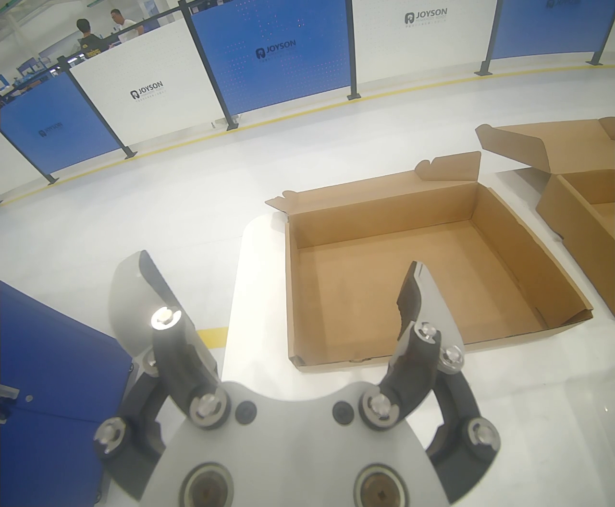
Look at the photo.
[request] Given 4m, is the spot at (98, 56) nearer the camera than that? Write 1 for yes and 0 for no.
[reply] 1
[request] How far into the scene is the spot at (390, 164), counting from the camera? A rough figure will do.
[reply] approximately 1.7m
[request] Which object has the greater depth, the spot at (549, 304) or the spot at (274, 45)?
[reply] the spot at (274, 45)
